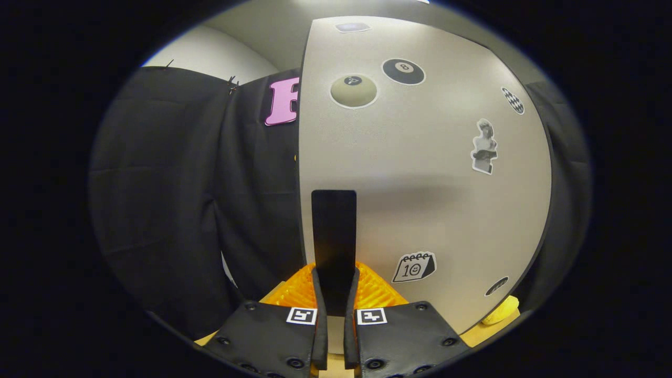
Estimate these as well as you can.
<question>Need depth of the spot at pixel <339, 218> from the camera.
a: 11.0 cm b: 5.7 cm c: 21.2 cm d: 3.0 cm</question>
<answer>a</answer>
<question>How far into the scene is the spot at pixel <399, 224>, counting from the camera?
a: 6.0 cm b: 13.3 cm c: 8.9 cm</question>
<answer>b</answer>
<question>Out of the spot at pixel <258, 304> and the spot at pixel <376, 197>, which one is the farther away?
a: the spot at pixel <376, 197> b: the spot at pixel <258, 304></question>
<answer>a</answer>
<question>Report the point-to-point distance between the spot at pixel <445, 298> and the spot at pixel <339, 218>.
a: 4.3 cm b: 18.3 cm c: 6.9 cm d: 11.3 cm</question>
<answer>b</answer>
